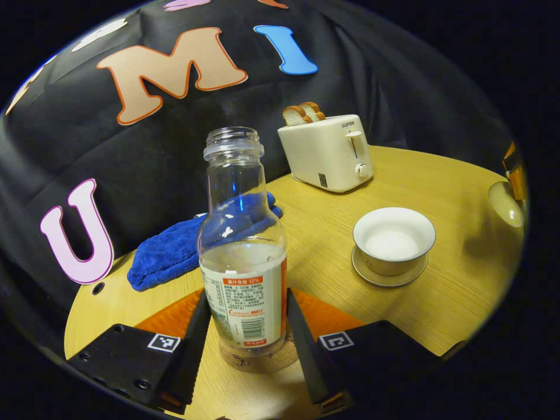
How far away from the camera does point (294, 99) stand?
46.9cm

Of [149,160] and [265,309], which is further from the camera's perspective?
[149,160]

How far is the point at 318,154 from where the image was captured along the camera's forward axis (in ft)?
1.124

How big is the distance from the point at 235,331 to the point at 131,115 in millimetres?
496

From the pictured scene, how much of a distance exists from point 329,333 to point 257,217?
8.5cm

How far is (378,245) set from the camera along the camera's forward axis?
0.193 metres

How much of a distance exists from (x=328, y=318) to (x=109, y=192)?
1.724 ft

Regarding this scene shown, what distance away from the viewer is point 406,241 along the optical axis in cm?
18.1

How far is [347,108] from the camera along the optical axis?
0.546 m

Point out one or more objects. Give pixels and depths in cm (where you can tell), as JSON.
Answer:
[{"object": "open teacup", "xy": [393, 238], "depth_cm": 19.4}, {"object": "worktop", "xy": [459, 280]}, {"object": "coaster", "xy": [258, 360]}, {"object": "uncapped water bottle", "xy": [243, 256]}]

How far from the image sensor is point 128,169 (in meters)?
0.331

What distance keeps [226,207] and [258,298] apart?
2.49 inches

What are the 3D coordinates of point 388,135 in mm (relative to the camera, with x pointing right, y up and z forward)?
(457, 338, 615)

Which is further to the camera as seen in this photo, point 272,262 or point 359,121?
point 359,121

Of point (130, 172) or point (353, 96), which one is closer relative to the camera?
point (130, 172)

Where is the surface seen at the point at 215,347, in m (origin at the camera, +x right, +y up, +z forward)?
(-0.058, -0.164, 0.135)

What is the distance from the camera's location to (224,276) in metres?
0.094

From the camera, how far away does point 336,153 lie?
0.320m
